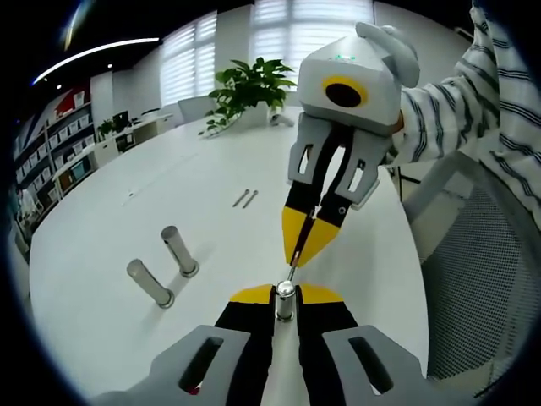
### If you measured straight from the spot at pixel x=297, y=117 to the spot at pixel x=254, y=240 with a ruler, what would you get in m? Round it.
1.05

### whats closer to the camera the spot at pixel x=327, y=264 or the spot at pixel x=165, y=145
spot at pixel x=327, y=264

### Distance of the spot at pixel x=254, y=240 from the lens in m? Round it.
0.23

